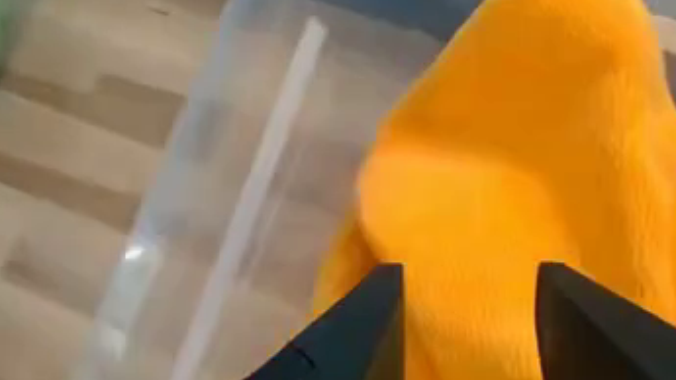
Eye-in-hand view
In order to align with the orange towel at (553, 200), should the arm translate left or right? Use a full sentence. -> With the gripper as reference, the orange towel at (553, 200) sits to the right.
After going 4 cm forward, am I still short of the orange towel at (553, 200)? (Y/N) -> Y
